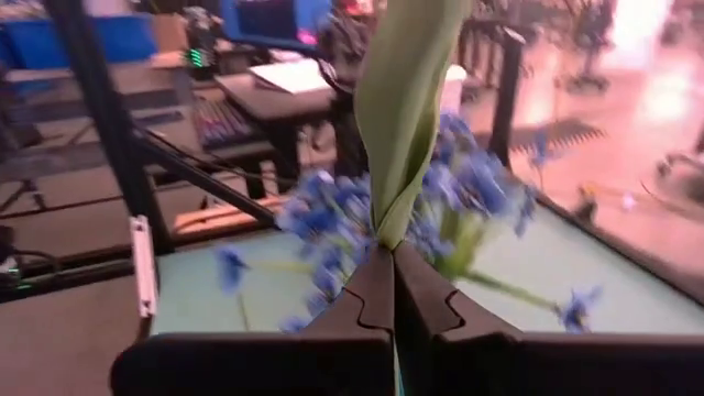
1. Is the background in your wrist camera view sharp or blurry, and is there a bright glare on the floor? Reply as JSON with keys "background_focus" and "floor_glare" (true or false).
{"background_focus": "blurry", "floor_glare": true}
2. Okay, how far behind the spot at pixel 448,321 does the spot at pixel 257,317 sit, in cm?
My estimate is 44 centimetres.
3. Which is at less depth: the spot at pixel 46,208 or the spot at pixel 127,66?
Looks like the spot at pixel 127,66.
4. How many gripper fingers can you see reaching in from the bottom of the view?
Two fingers
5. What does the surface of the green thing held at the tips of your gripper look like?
It is a fairly smooth, pale green surface with a lengthwise fold or twist that narrows toward your gripper tips.
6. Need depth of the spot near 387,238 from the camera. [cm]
Its depth is about 11 centimetres.
